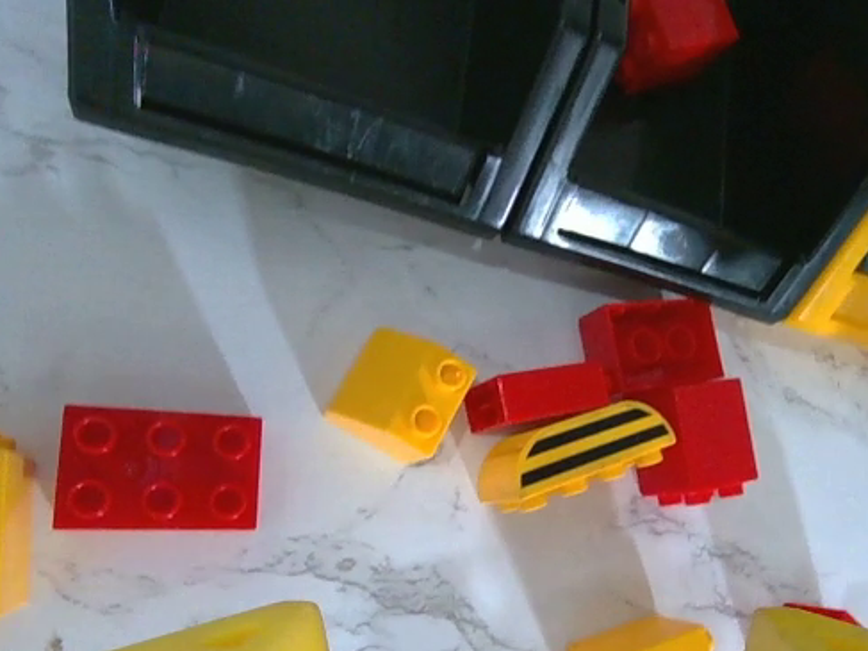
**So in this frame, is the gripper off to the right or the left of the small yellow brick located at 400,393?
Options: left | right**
right

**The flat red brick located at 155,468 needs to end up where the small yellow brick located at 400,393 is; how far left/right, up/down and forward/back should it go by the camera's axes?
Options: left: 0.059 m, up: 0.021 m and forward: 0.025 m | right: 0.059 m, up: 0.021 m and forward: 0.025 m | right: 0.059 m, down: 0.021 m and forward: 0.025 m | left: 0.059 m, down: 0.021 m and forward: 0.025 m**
right: 0.059 m, up: 0.021 m and forward: 0.025 m

